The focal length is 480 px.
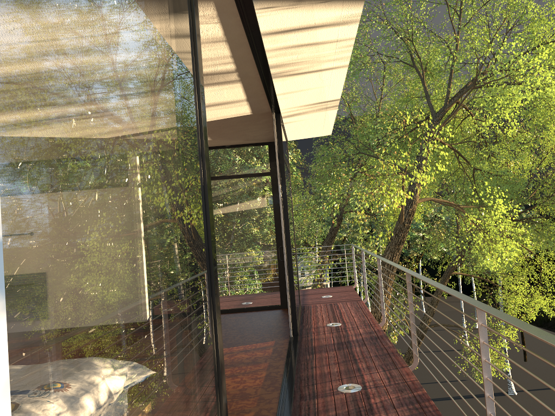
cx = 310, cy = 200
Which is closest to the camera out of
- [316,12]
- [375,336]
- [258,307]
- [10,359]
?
[10,359]

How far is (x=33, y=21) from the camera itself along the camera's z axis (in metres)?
0.41

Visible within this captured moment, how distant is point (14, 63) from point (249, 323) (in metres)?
6.05

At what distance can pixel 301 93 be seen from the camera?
4908 millimetres

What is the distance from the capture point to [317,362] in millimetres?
4179

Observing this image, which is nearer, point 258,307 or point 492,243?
point 258,307

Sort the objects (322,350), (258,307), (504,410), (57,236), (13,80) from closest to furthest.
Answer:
(13,80)
(57,236)
(504,410)
(322,350)
(258,307)

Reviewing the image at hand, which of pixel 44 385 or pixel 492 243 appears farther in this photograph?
pixel 492 243

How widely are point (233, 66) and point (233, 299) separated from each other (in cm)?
425

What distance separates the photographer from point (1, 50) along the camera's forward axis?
0.37m

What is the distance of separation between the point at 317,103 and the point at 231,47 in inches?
90.2

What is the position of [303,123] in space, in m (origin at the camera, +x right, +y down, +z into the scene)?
(-0.10, -1.03, 6.43)

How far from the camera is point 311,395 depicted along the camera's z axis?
3.38m

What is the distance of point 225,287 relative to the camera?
708 centimetres

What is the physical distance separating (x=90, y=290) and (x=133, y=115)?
264mm

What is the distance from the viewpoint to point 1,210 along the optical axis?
0.35 metres

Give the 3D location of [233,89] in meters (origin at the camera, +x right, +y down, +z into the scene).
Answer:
(-0.68, -0.98, 4.21)

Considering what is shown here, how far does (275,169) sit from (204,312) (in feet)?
20.5

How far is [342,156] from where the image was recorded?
11.8 metres

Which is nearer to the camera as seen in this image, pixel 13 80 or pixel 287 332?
pixel 13 80

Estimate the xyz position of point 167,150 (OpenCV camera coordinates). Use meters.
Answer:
(-0.24, -0.08, 0.80)

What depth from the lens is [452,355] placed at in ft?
132

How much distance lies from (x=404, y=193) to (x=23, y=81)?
29.0 ft
